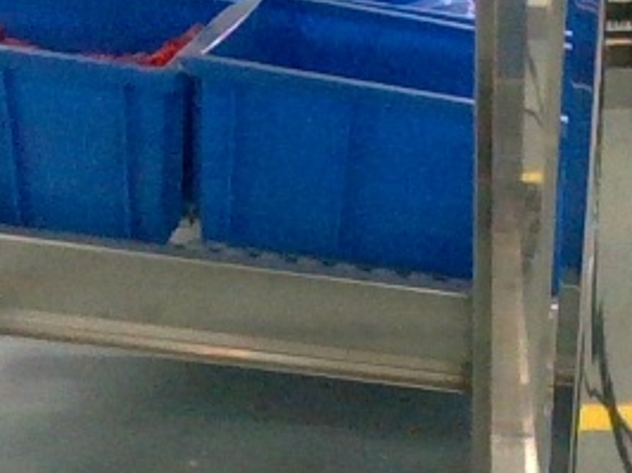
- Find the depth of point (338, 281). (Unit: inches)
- Point (338, 281) sits about 34.2 inches away.
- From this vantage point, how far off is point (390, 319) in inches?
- 34.7 inches from the camera.
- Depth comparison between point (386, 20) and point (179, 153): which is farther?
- Farther: point (386, 20)
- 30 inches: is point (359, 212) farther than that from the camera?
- yes
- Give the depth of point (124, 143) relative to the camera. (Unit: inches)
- Estimated at 35.4 inches.
